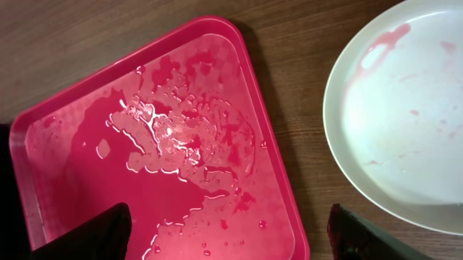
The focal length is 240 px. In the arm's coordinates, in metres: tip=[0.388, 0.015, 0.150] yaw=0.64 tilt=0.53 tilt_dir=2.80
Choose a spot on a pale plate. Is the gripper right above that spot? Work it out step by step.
Pale plate: at (405, 116)
Spot straight below the gripper: (275, 164)
Offset right in the picture ≈ 0.112 m
Offset up in the picture ≈ 0.047 m
Picture right, in the arm's axes = (cos(yaw), sin(yaw)) = (cos(0.64), sin(0.64)) = (0.802, 0.597)
Picture up, in the arm's axes = (-sin(yaw), cos(yaw)) = (-0.597, 0.802)
Move = offset right × picture right + offset up × picture up = 0.112 × (0.802, 0.597) + 0.047 × (-0.597, 0.802) = (0.062, 0.105) m
Goal = tip + move = (0.388, 0.015) + (0.062, 0.105) = (0.450, 0.120) m
Length of the move = √(0.062² + 0.105²) = 0.122 m
Lined up (within 0.02 m)? 0.122 ≥ 0.02, so no
